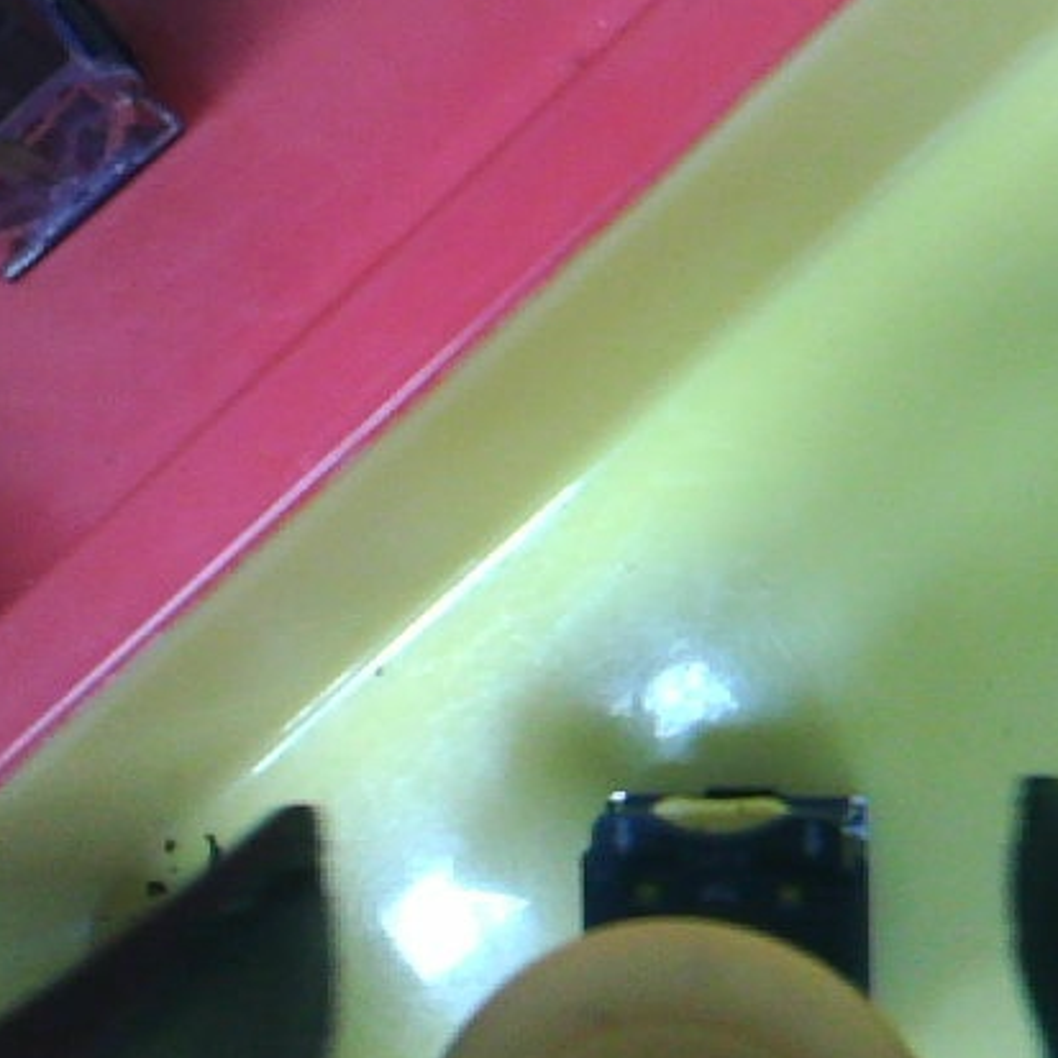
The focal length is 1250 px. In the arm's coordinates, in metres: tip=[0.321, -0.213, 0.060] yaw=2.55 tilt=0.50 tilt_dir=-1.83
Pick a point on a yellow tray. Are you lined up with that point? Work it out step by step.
Yellow tray: at (1008, 421)
Spot straight below the gripper: (684, 887)
Error right in the picture ≈ 0.035 m
Error up in the picture ≈ 0.050 m
Picture right, in the arm's axes = (cos(yaw), sin(yaw)) = (cos(2.55), sin(2.55)) = (-0.830, 0.558)
Picture up, in the arm's axes = (-sin(yaw), cos(yaw)) = (-0.558, -0.830)
Move = error right × picture right + error up × picture up = 0.035 × (-0.830, 0.558) + 0.050 × (-0.558, -0.830) = (-0.057, -0.022) m
Target = tip + move = (0.321, -0.213) + (-0.057, -0.022) = (0.264, -0.235) m
Distance to move = √((-0.057)² + (-0.022)²) = 0.061 m
Lined up (within 0.02 m)? 0.061 ≥ 0.02, so no
